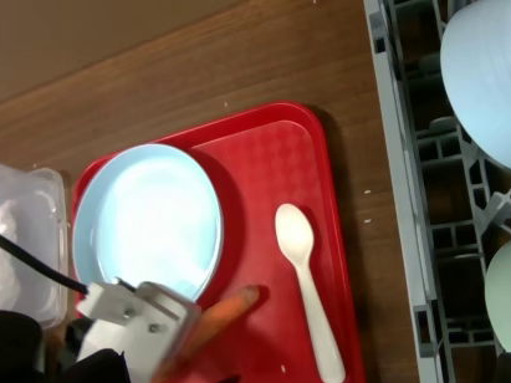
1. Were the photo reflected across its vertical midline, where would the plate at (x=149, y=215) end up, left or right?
right
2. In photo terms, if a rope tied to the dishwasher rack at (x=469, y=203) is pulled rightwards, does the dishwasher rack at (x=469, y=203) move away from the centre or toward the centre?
away from the centre
